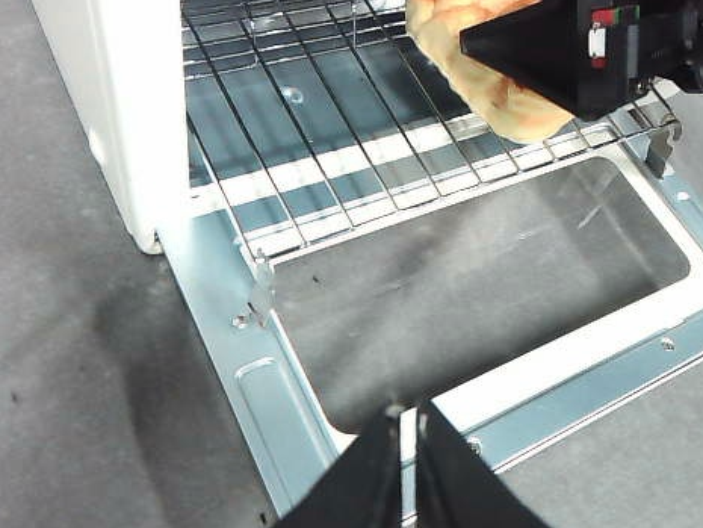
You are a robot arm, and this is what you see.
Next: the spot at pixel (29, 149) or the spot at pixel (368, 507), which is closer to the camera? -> spot at pixel (368, 507)
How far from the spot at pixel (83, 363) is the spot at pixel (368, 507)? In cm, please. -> 27.2
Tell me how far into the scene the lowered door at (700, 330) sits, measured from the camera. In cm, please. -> 34.8
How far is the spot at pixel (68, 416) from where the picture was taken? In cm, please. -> 31.2
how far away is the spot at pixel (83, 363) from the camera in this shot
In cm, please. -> 32.5
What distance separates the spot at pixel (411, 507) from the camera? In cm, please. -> 25.9
